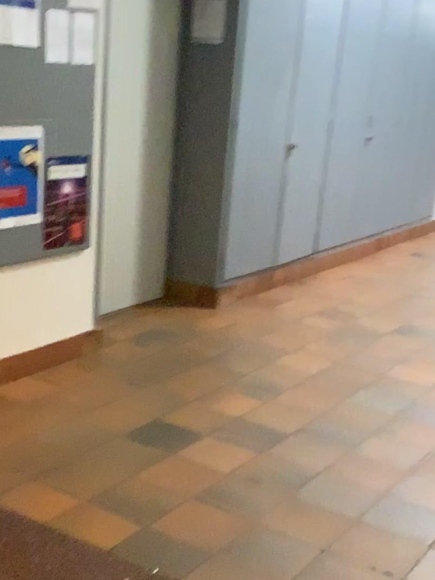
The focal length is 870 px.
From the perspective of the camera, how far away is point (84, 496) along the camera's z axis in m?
2.92

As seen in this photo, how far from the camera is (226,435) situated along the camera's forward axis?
3.53 metres

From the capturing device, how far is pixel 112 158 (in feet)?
16.0

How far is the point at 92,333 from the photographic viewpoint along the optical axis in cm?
463

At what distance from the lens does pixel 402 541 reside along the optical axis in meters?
2.79

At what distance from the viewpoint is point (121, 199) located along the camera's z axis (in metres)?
4.99

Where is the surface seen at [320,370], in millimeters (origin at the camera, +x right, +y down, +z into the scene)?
(519, 407, 4368)

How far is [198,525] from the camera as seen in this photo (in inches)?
110

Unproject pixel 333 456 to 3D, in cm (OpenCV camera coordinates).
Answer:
(46, 66, 341)

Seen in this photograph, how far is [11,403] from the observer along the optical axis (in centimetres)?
364

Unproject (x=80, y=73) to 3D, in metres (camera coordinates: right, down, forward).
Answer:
(-0.63, -0.98, 3.98)

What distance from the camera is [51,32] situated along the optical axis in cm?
377
